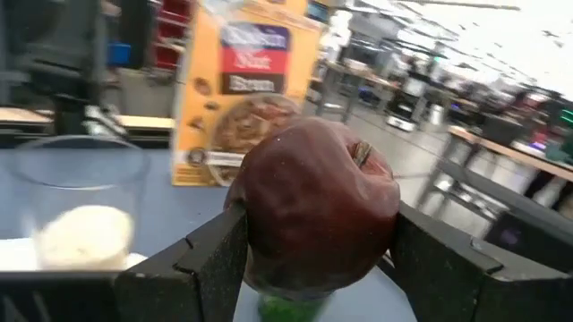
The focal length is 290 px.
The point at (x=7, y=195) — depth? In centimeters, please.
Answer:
about 35.2 cm
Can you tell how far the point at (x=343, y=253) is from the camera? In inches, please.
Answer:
about 3.6 in
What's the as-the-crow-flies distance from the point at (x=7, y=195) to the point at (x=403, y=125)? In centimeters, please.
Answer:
about 544.6 cm
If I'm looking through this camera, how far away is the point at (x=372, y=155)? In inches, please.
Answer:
about 4.1 in
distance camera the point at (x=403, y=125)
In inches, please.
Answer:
about 203.6 in
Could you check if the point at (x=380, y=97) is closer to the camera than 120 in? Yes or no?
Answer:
no
